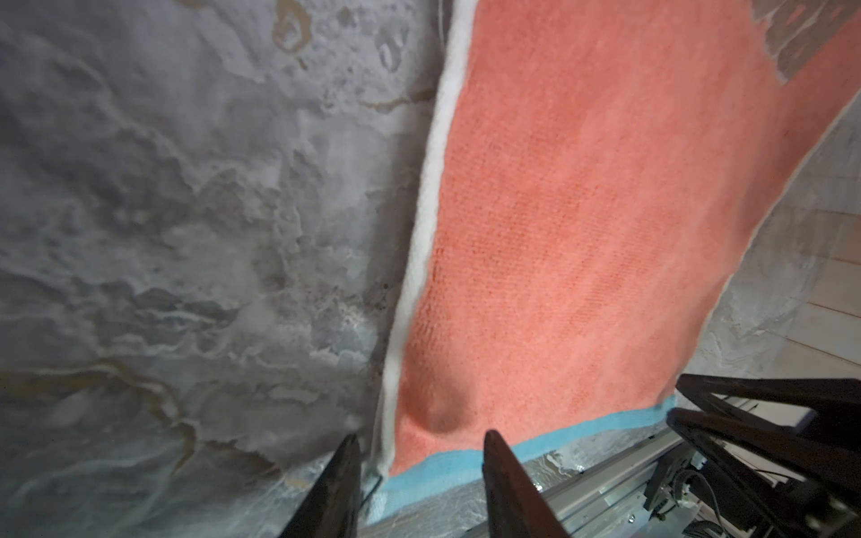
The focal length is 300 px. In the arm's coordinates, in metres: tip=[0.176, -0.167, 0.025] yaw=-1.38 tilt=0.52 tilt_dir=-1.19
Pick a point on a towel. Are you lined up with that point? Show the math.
Towel: at (629, 124)
Going straight down, the gripper lands at: (404, 426)
Gap right in the picture ≈ 0.079 m
Gap up in the picture ≈ 0.090 m
Picture right, in the arm's axes = (cos(yaw), sin(yaw)) = (cos(-1.38), sin(-1.38)) = (0.190, -0.982)
Picture up, in the arm's axes = (-sin(yaw), cos(yaw)) = (0.982, 0.190)
Move = gap right × picture right + gap up × picture up = 0.079 × (0.190, -0.982) + 0.090 × (0.982, 0.190) = (0.103, -0.060) m
Target = tip + move = (0.176, -0.167) + (0.103, -0.060) = (0.279, -0.227) m
Distance to move = √(0.103² + (-0.060)²) = 0.119 m
Lined up (within 0.02 m)? 0.119 ≥ 0.02, so no
